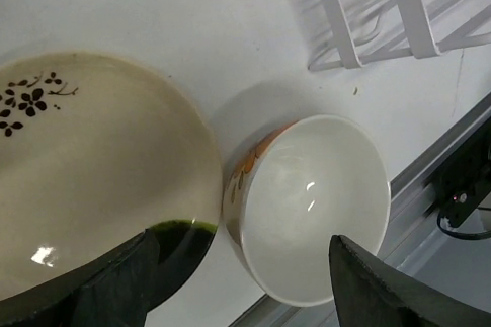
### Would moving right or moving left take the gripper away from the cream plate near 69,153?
right

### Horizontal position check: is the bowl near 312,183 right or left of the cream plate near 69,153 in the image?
right

